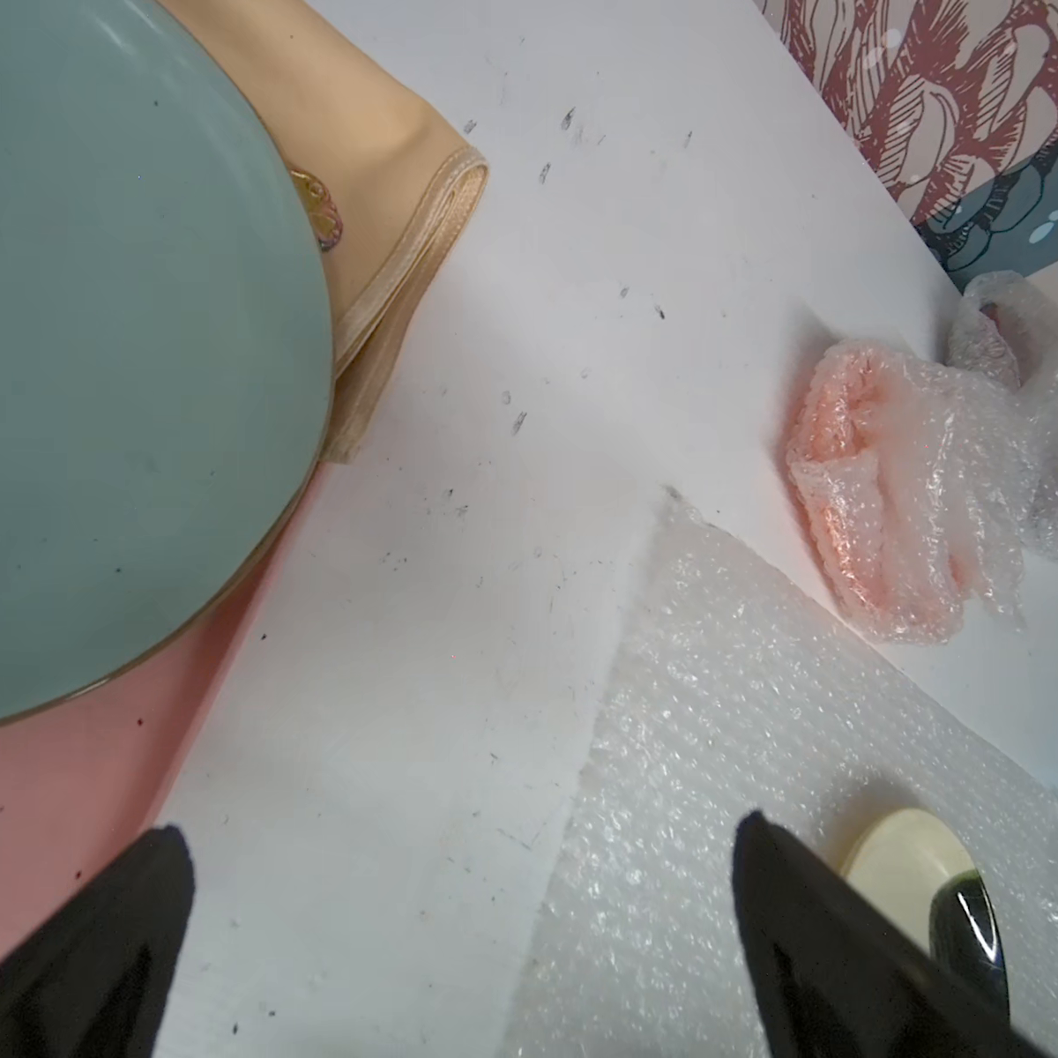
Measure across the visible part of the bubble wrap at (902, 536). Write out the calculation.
Real size ≈ 13.7 cm
Opposite edges: (889, 638), (926, 361)
Size in pixels = √((926 - 889)² + (638 - 361)²) = 279 px
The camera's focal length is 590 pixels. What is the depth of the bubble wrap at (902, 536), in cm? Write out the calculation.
Depth = focal length · real size / size in pixels = 590 · 13.7 / 279 = 29.0 cm
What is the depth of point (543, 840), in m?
0.213
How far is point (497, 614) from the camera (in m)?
0.221
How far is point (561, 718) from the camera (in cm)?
22.5
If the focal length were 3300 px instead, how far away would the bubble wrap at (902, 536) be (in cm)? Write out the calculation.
Depth = focal length · real size / size in pixels = 3300 · 13.7 / 279 = 162.0 cm
